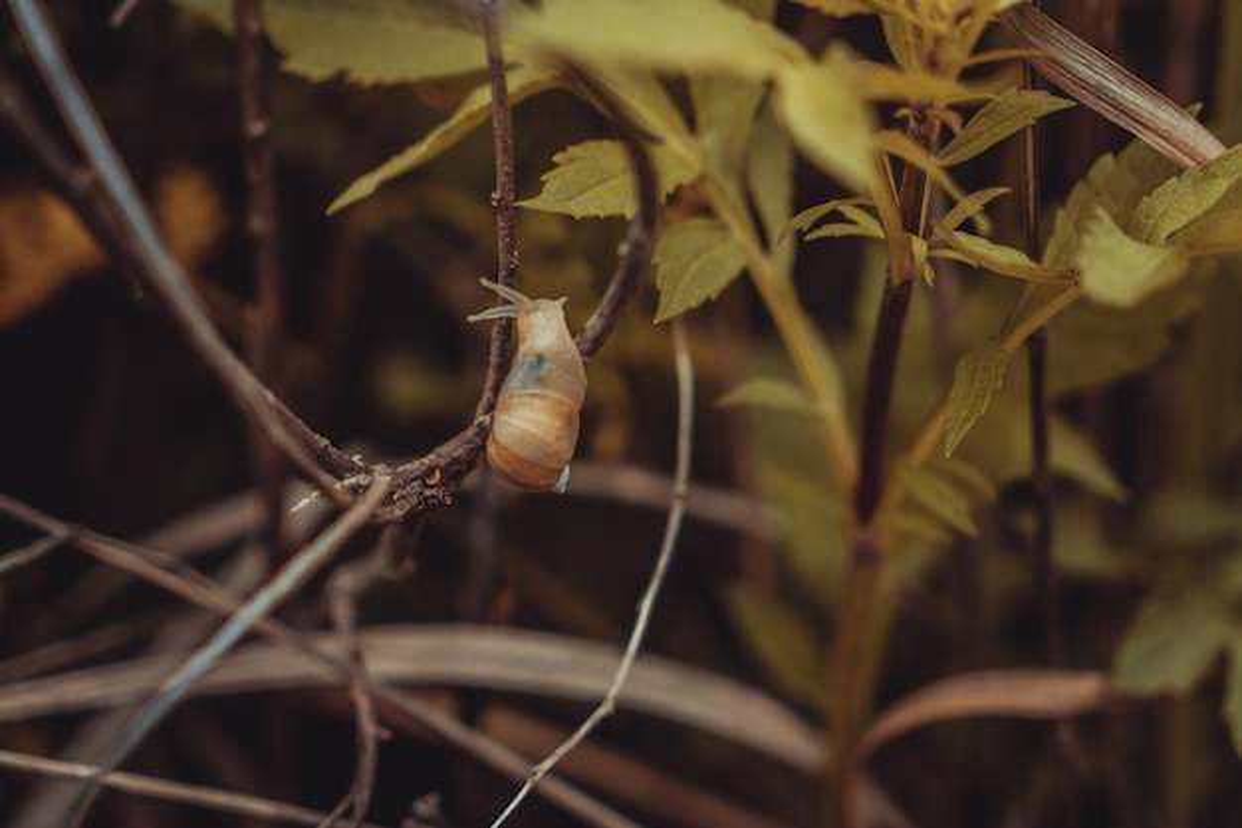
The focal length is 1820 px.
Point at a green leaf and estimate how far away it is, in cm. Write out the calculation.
Location: (447, 132)
Edges: (328, 209), (546, 68)
Span in the image = sqrt((546 - 328)^2 + (209 - 68)^2) = 260 px
True span: about 2.7 cm
Distance from the camera = focal length * true span / span in the image = 1820 * 2.7 / 260 = 18.9 cm
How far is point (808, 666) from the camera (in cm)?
28.2
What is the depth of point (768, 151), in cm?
22.9
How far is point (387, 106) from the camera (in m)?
0.28
